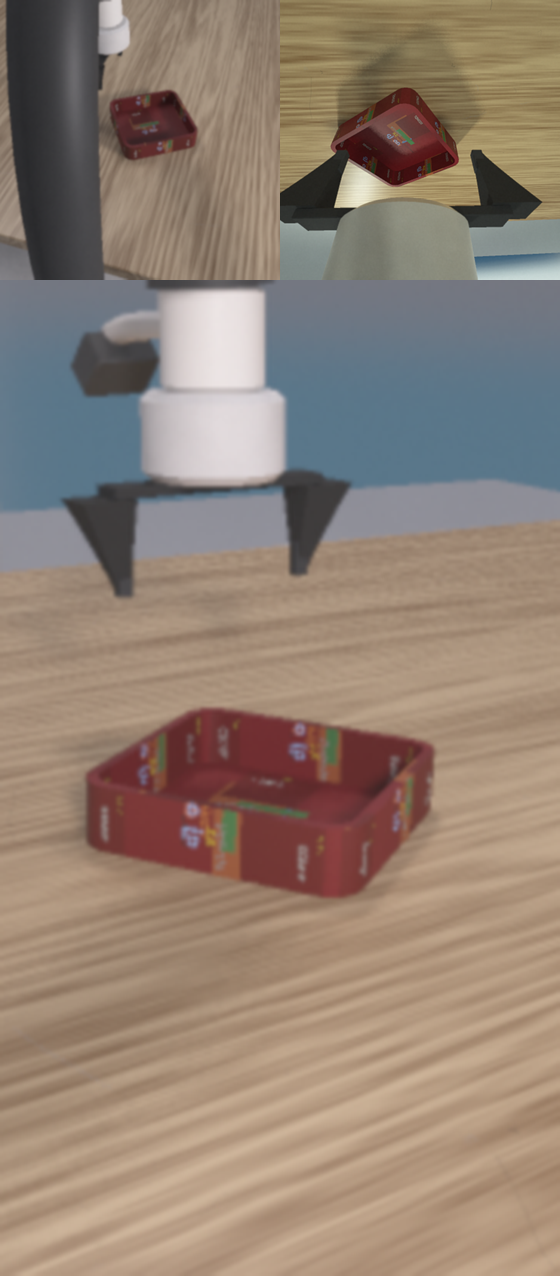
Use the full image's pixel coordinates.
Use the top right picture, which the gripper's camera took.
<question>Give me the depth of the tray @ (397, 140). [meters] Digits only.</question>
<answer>0.278</answer>
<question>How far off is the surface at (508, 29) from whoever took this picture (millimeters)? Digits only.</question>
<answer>171</answer>
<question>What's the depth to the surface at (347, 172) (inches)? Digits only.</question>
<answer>13.6</answer>
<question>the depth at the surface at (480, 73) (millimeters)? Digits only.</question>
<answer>203</answer>
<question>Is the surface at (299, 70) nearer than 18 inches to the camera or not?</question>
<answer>yes</answer>
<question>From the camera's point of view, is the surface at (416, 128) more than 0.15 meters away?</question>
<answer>yes</answer>
